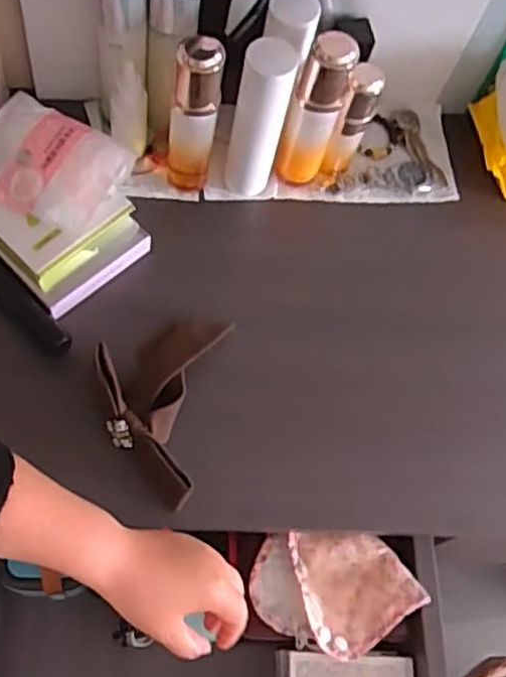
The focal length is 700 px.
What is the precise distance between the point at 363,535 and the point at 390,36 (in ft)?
1.617

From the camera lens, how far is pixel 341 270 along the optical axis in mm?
733

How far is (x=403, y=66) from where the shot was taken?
79.1 centimetres

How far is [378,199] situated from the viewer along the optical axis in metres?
0.795

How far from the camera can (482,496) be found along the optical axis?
656 mm

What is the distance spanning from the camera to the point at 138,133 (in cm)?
75.9

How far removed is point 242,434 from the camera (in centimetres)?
65.9

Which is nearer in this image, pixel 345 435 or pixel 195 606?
pixel 195 606

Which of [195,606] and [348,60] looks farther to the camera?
[348,60]

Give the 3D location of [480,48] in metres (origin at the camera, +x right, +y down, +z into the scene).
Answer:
(0.225, -0.290, 0.782)

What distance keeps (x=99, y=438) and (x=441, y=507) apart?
0.318 m

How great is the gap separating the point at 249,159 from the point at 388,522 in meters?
0.377

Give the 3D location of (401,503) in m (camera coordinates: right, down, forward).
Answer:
(0.132, 0.151, 0.646)

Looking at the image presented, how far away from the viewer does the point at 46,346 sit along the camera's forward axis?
65.8 centimetres

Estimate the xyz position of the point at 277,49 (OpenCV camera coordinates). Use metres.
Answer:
(0.017, -0.246, 0.638)

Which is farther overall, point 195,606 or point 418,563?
point 418,563

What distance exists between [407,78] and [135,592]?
61.1cm

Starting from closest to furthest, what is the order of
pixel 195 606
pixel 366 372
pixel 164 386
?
pixel 195 606 < pixel 164 386 < pixel 366 372

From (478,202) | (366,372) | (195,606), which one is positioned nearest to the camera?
(195,606)

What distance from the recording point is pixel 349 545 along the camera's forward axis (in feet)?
2.144

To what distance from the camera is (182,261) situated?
72.6 cm

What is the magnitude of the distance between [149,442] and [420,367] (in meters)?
0.272

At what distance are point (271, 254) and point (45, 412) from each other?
279mm
